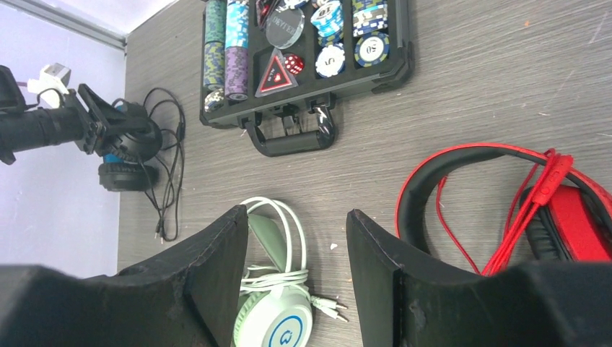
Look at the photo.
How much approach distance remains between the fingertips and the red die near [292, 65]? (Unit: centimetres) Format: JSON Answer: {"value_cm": 28.7}
